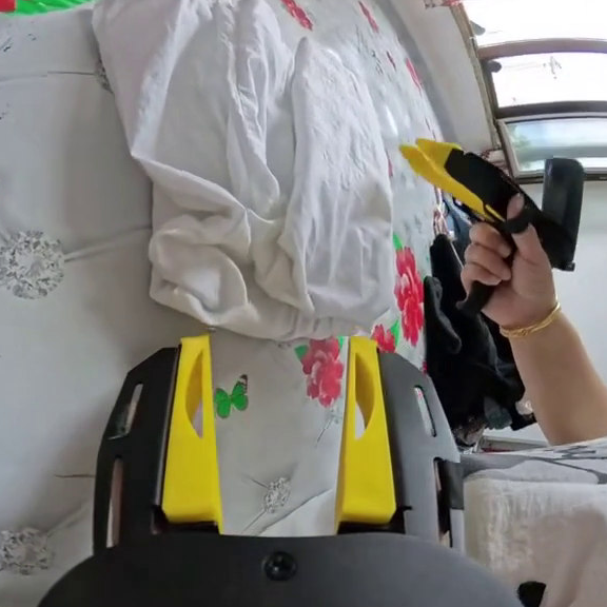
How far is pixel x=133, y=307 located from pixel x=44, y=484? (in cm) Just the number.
10.6

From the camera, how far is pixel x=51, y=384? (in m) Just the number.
0.106

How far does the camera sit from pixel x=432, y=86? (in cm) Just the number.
146.0

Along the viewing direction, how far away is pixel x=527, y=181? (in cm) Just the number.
164.3

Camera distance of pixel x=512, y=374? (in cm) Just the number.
75.3

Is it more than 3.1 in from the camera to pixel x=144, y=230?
Yes

